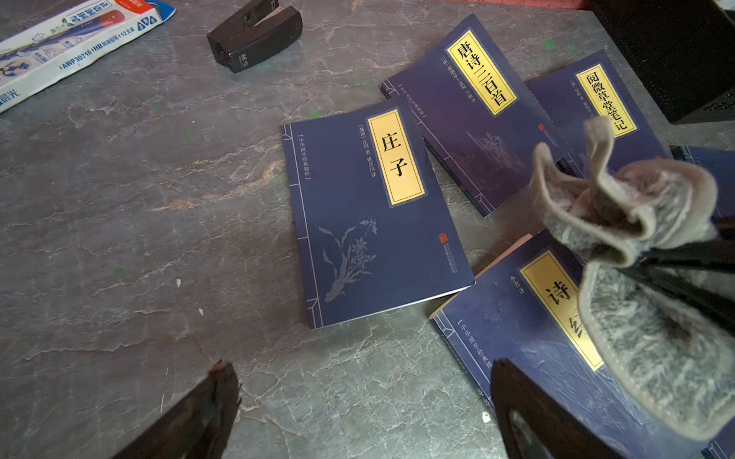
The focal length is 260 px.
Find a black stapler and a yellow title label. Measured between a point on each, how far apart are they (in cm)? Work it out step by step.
Black stapler: at (261, 29), depth ≈ 27.8 cm
Yellow title label: at (593, 78), depth ≈ 33.3 cm
Difference across the image ≈ 40.8 cm
Depth difference = 33.3 - 27.8 = 5.5 cm
Total distance = √(difference across the image² + depth difference²) = √(40.8² + 5.5²) = 41.2 cm
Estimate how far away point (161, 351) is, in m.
0.186
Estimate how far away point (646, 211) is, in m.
0.118
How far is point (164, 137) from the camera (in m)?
0.247
